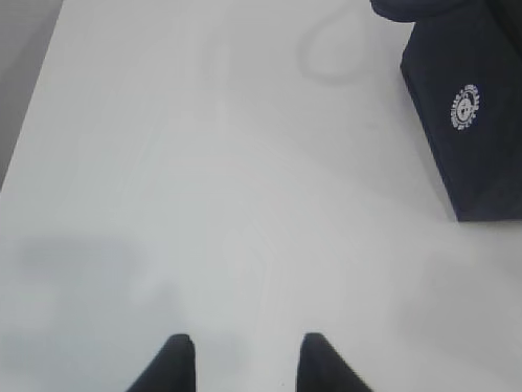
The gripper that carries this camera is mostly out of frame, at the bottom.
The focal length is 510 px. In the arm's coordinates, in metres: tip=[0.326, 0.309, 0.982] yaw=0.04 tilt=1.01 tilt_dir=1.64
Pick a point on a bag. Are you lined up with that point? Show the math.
Bag: pixel (497, 116)
Spot straight below the gripper: below the image
Gap right in the image: about 0.176 m
Gap up in the image: about 0.244 m
Image right, in the arm's axes = (cos(yaw), sin(yaw)) = (cos(0.04), sin(0.04)) = (0.999, 0.040)
Image up, in the arm's axes = (-sin(yaw), cos(yaw)) = (-0.040, 0.999)
Move = gap right * image right + gap up * image up = 0.176 * (0.999, 0.040) + 0.244 * (-0.040, 0.999) = (0.166, 0.251) m
Goal = tip + move = (0.326, 0.309) + (0.166, 0.251) = (0.492, 0.560) m
Length of the move = sqrt(0.166^2 + 0.251^2) = 0.301 m
Lined up (within 0.02 m)? 0.301 >= 0.02, so no
